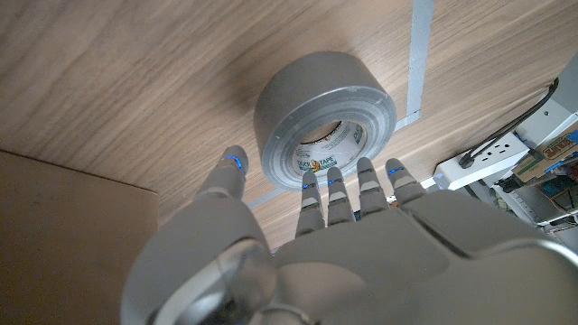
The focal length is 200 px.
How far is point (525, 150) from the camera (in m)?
0.38
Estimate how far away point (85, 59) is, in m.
0.14
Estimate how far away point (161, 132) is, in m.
0.19
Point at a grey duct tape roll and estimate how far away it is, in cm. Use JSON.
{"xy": [323, 91], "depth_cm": 14.9}
